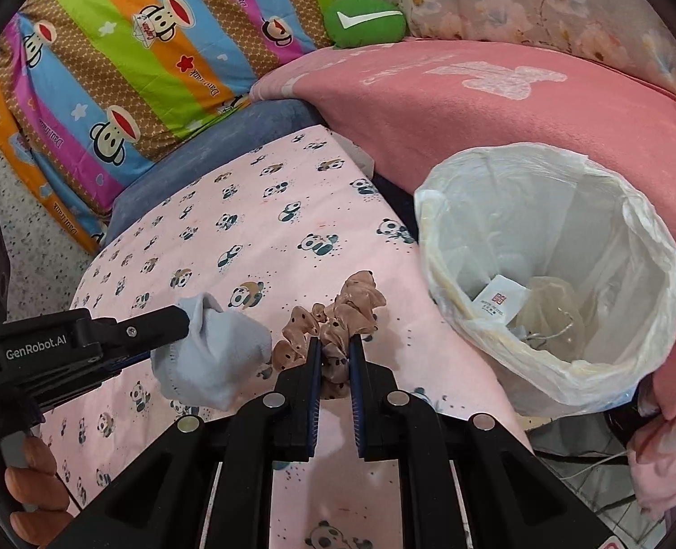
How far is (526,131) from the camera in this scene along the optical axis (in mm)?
244

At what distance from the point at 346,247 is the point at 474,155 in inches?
6.38

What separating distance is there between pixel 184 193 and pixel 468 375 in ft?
1.77

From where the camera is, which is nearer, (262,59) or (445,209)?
(445,209)

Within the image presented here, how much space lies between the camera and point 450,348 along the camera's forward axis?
0.15m

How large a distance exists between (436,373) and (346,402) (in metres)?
0.06

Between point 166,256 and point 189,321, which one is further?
point 166,256

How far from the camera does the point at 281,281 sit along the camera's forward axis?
0.760ft

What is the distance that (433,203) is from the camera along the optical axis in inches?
8.36

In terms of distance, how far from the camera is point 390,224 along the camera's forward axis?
23.6 cm

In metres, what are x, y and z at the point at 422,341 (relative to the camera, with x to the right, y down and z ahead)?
(0.051, 0.041, 0.162)

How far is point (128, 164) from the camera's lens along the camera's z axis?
29.48 inches

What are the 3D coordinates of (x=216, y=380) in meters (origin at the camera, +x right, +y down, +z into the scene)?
(-0.062, 0.054, 0.125)

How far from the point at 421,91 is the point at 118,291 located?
56.2 cm

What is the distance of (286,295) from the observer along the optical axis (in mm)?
220

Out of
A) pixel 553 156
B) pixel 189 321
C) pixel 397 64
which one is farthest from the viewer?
pixel 397 64

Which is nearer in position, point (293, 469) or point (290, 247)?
point (293, 469)

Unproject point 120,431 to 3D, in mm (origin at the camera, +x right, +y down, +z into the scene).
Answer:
(-215, 155, 179)

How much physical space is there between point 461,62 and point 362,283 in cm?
57.8

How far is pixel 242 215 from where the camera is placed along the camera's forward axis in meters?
0.33

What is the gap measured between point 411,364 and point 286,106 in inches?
31.30

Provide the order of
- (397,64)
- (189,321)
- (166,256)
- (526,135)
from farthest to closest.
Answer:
(397,64) > (166,256) > (526,135) > (189,321)

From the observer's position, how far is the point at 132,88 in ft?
1.94
